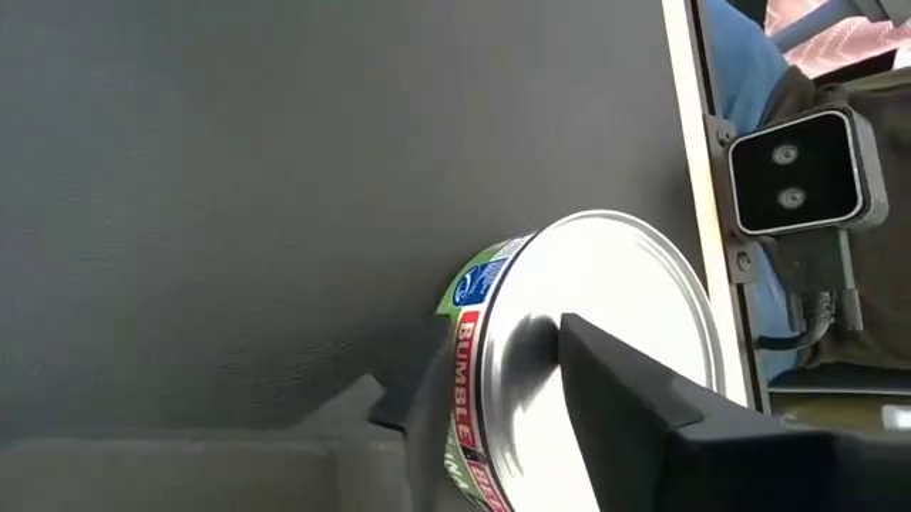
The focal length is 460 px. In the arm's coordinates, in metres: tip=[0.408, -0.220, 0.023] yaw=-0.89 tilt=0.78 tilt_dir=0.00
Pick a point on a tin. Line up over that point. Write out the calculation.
Tin: at (595, 268)
Where the gripper would land: (501, 340)
Gap right in the image ≈ 0.021 m
Gap up in the image ≈ 0.018 m
Image right, in the arm's axes = (cos(yaw), sin(yaw)) = (cos(-0.89), sin(-0.89)) = (0.629, -0.777)
Image up, in the arm's axes = (-sin(yaw), cos(yaw)) = (0.777, 0.629)
Move = gap right × image right + gap up × image up = 0.021 × (0.629, -0.777) + 0.018 × (0.777, 0.629) = (0.027, -0.005) m
New position = tip + move = (0.408, -0.220) + (0.027, -0.005) = (0.435, -0.225) m
Length of the move = √(0.027² + (-0.005)²) = 0.027 m
Lined up before moving (within 0.02 m)? 0.027 ≥ 0.02, so no
